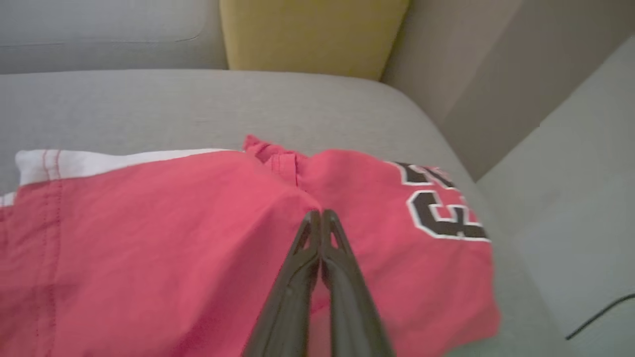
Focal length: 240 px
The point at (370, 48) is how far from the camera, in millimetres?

443

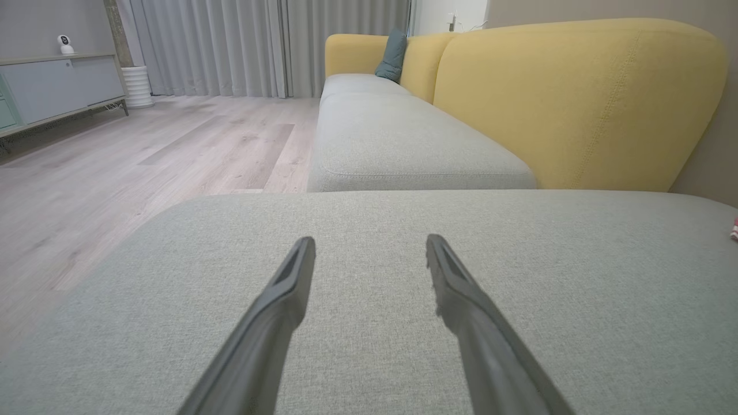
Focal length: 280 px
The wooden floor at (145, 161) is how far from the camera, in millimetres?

1502

